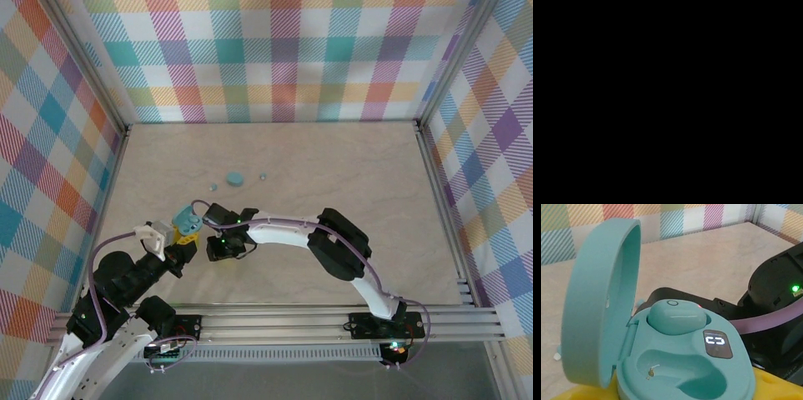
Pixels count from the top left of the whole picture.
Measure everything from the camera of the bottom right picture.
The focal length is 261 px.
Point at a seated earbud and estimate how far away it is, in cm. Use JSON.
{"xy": [675, 318], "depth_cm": 8.7}
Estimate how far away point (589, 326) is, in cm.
4.9
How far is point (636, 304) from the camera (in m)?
0.536
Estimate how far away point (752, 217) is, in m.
1.034
